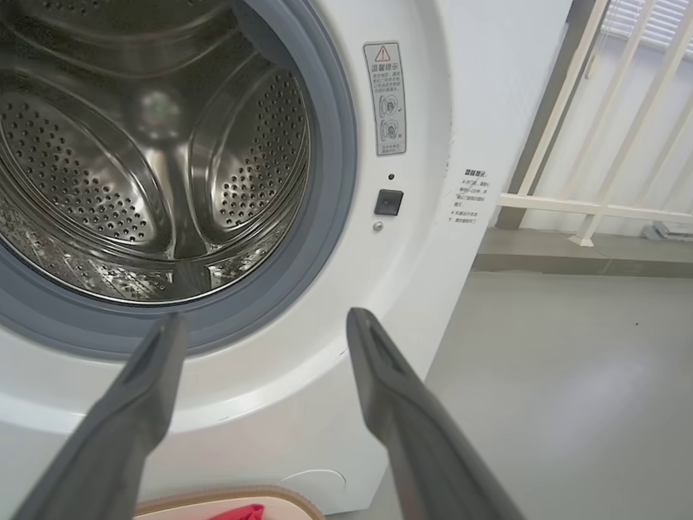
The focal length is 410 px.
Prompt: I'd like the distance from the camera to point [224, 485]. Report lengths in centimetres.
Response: Roughly 42.4cm from the viewpoint.

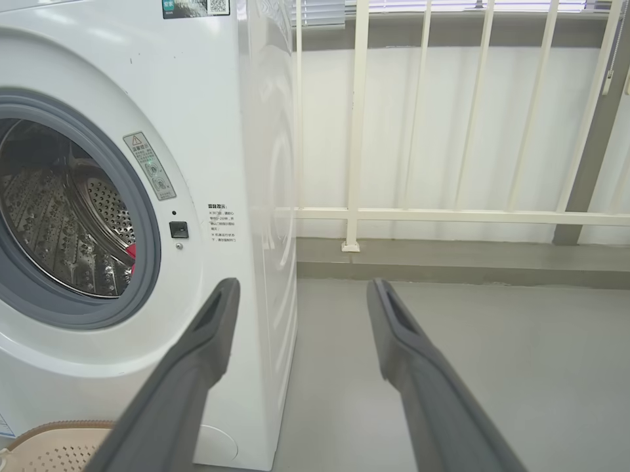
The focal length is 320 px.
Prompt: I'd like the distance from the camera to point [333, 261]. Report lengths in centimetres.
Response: Roughly 117.3cm from the viewpoint.

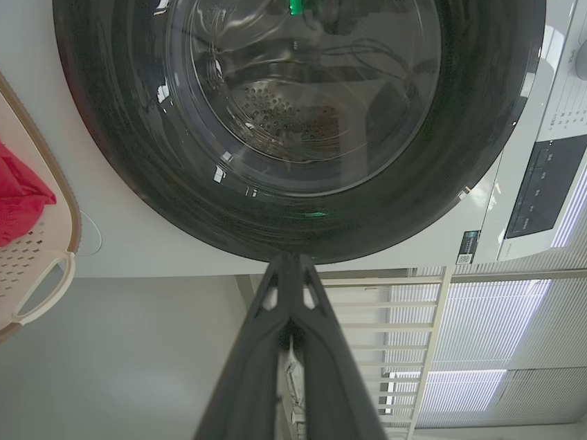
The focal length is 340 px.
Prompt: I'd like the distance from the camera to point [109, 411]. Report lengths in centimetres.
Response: Roughly 69.8cm from the viewpoint.

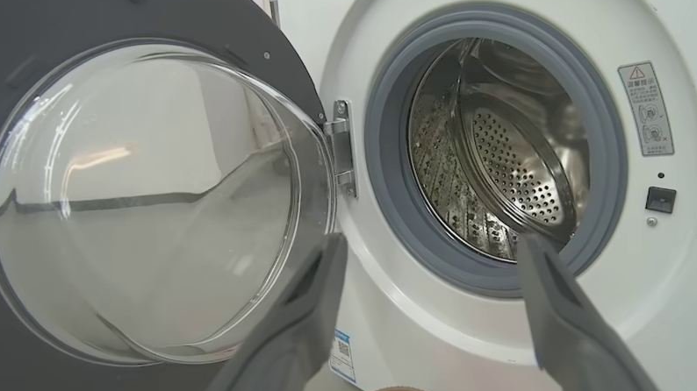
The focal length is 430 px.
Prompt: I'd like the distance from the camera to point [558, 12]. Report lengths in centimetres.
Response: Roughly 34.9cm from the viewpoint.

